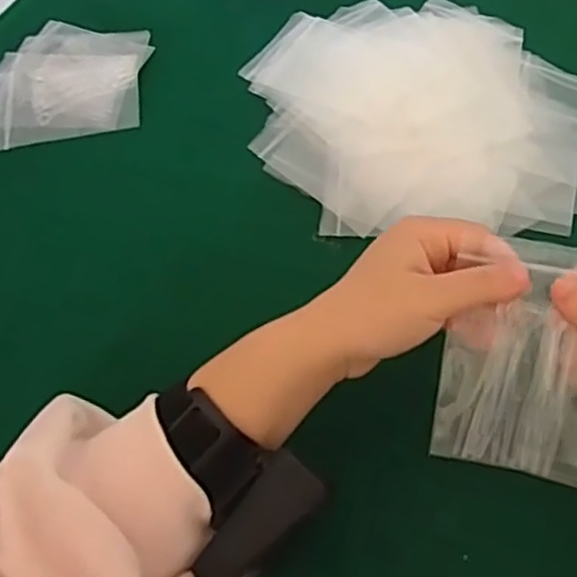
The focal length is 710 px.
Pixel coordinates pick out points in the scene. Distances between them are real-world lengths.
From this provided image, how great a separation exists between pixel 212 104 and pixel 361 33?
0.142 metres

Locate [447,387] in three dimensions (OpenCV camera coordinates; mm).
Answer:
(86, 51, 392)

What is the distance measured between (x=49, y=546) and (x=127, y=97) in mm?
370

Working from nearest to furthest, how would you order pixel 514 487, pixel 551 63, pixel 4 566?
pixel 4 566
pixel 514 487
pixel 551 63

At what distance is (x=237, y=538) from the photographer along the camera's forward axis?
360 mm

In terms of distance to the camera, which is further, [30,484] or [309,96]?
[309,96]

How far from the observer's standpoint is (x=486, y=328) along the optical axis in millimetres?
379

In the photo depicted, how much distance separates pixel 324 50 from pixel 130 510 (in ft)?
1.187

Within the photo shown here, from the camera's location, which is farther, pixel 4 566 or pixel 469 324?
pixel 469 324

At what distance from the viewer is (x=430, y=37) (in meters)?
0.545

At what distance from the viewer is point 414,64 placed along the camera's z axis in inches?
21.00

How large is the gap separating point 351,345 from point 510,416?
0.097m

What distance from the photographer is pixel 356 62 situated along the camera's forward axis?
53.9cm

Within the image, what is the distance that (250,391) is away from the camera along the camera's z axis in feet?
1.195

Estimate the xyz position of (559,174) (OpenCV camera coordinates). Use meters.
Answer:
(0.197, -0.083, 0.498)

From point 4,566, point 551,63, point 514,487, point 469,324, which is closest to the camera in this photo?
point 4,566

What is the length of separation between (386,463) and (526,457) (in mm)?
147

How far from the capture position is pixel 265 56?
570 mm

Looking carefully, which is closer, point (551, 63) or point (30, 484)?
point (30, 484)

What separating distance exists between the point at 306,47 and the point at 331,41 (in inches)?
0.82

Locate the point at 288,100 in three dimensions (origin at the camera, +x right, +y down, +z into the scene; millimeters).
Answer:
(0, -150, 549)

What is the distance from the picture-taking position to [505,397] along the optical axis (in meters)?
0.384

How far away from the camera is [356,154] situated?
1.695 feet
